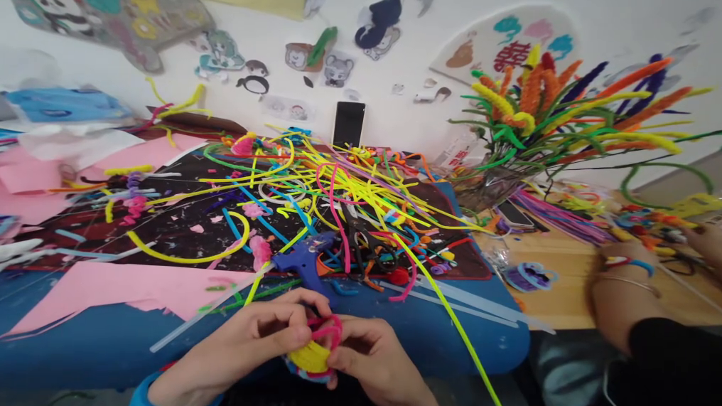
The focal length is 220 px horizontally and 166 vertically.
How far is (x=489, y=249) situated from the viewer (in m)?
0.520

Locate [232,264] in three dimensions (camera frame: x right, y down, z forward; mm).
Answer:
(-169, 107, 275)

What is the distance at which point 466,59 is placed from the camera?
0.514 metres

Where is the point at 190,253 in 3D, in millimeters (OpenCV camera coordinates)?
(-225, 88, 270)

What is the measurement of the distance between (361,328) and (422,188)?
40.7cm

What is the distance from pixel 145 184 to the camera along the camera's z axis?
0.327 m

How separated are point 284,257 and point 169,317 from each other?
140mm

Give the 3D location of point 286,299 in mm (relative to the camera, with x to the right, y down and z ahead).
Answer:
(-75, 127, 217)

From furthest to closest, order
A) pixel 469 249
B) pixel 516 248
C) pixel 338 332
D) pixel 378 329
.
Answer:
pixel 516 248 → pixel 469 249 → pixel 378 329 → pixel 338 332

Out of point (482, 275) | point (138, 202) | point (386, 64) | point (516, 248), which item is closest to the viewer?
point (138, 202)

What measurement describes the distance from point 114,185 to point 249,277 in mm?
291

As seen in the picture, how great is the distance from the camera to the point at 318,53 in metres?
0.432

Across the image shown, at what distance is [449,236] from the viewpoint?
451mm

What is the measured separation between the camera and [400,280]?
0.321 meters

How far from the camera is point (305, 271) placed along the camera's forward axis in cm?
27.7

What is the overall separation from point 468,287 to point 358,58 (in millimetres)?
613

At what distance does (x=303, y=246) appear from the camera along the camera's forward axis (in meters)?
0.301

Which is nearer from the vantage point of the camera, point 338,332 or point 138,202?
point 338,332

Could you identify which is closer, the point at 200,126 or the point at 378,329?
the point at 378,329

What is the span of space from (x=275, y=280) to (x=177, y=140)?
1.441 feet

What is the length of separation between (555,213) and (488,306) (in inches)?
20.36

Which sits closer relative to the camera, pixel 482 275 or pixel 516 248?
pixel 482 275

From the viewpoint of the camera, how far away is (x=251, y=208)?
1.139 feet
